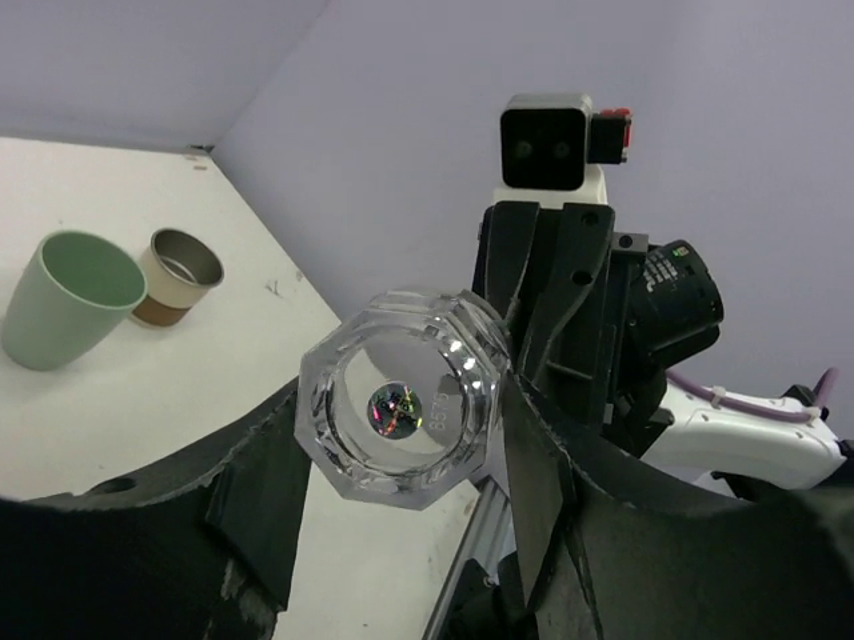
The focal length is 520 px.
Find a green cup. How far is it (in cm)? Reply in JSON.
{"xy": [60, 319], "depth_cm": 38.1}
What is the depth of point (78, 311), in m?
0.376
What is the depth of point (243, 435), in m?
0.100
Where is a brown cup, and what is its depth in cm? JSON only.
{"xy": [200, 274], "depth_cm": 55.8}
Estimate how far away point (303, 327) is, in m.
0.743
